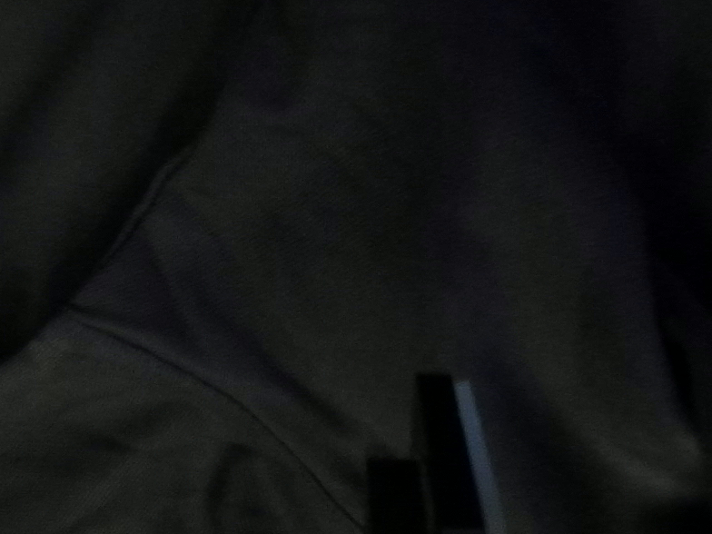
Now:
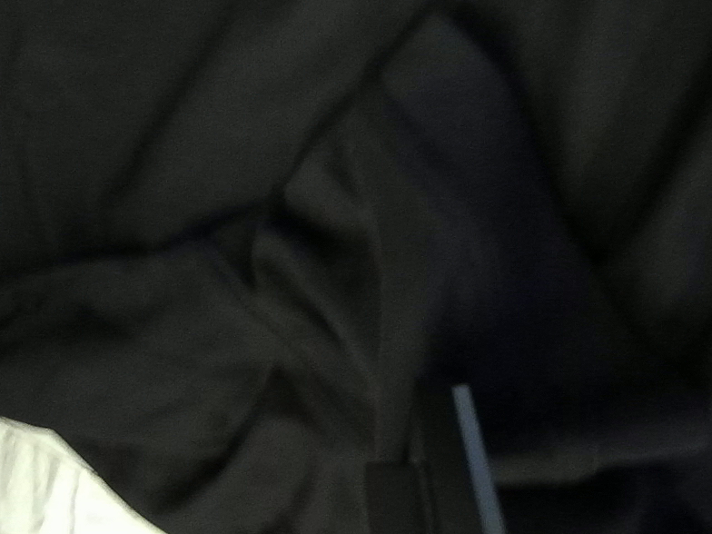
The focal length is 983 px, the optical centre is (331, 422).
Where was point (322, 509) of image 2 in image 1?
out of view
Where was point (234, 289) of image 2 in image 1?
[193, 344]
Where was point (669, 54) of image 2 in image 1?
out of view
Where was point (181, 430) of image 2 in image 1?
out of view
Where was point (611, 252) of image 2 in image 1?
out of view
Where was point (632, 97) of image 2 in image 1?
out of view
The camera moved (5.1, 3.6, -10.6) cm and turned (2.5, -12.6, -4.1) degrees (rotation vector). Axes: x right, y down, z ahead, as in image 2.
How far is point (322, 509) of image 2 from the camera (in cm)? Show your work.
Match in image 1: out of view, so can't triangulate
Estimated depth ≈ 33.0 cm
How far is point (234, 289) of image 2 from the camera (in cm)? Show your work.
Match in image 1: (193, 344)
Lens distortion: small
Corrected for the turn = (193, 344) rotated by (-2.5, 12.6, 4.1) degrees = (415, 386)
Disparity in x = 415 - 234 = 181 px
Pixels from centre = 415 - 331 = 84 px
Depth = (focal length * move right - pixels from centre * move ahead) / disparity = (983 * 5.1 - 84 * (-10.6)) / 181 = (5013.3 - (-890.4)) / 181 = 5903.7 / 181 = 32.6 cm
